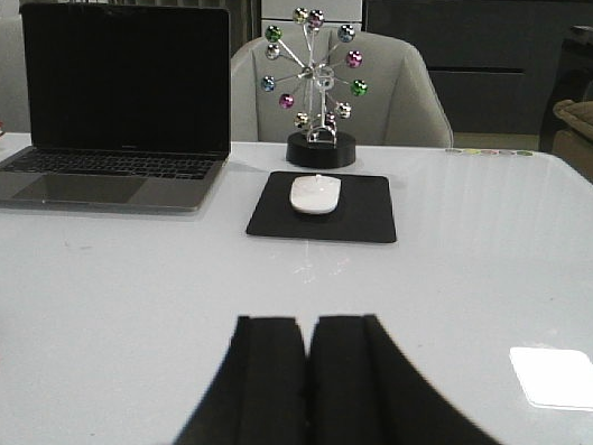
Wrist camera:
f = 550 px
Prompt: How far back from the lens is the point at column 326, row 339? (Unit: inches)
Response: 4.3 inches

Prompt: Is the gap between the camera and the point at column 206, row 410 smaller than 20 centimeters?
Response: Yes

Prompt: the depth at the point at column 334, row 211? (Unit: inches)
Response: 25.4 inches

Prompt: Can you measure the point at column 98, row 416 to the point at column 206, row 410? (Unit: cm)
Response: 30.8 centimeters

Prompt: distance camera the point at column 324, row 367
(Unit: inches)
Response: 3.9 inches

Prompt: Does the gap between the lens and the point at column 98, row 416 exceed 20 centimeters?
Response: Yes

